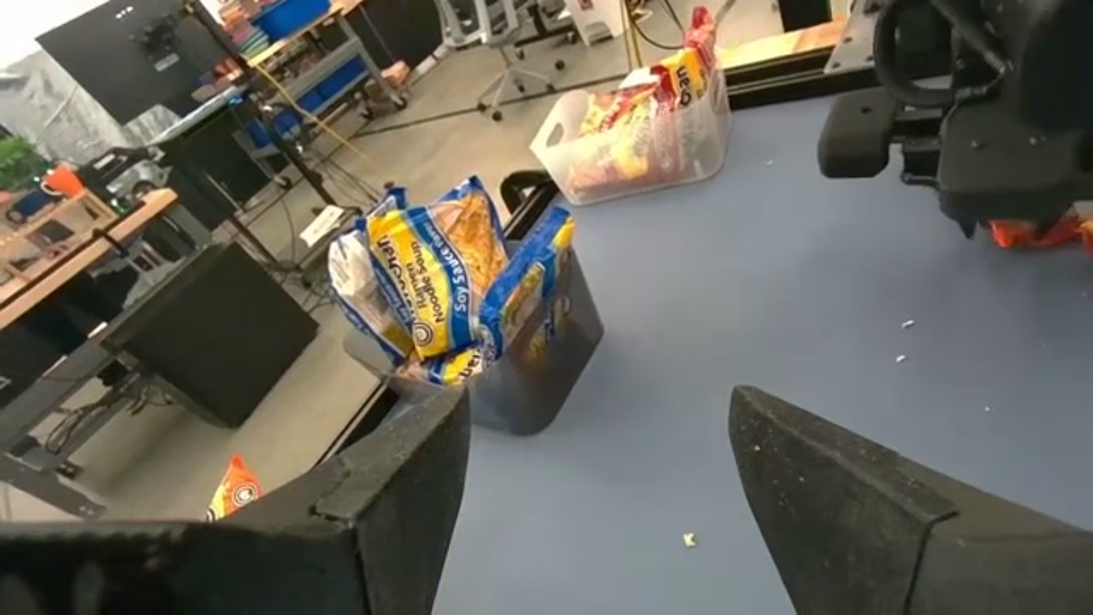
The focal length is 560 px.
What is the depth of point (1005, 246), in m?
0.345
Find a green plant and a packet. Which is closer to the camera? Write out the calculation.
Green plant: at (24, 164), depth: about 251.8 cm
Packet: at (434, 241), depth: about 45.2 cm
Depths: 45.2 < 251.8
Closer: packet
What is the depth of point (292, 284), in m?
3.328
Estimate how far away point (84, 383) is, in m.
2.425
